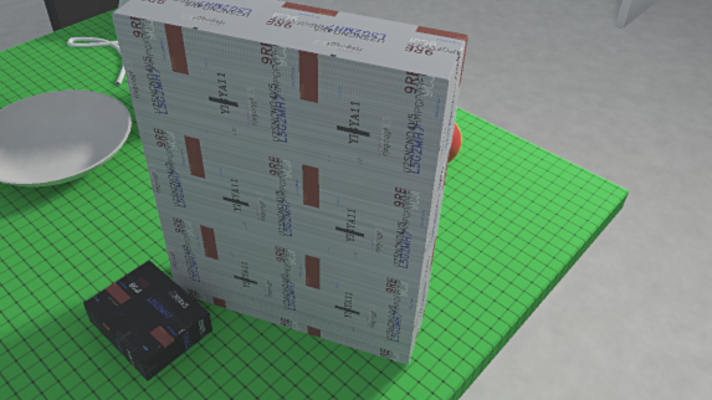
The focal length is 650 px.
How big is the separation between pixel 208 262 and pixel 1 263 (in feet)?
0.720

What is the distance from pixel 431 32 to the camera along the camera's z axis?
390 mm

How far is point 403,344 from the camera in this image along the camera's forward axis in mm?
525

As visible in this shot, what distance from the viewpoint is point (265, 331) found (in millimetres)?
562

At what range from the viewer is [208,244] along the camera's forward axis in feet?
1.716

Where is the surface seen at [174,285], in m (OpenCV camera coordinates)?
(-0.157, 0.073, 0.561)

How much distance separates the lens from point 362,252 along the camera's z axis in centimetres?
46.9

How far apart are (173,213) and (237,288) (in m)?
0.088

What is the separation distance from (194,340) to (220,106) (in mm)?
224

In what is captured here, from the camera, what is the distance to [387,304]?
49.9 centimetres

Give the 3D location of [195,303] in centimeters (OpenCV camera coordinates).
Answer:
(-13.5, 8.7, 54.8)

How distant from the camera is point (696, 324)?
1.683 meters

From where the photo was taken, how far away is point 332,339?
0.554 meters

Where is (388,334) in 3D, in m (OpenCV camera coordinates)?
(0.026, 0.107, 0.523)

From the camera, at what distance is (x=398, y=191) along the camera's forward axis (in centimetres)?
41.8

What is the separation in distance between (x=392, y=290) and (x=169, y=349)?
188 millimetres
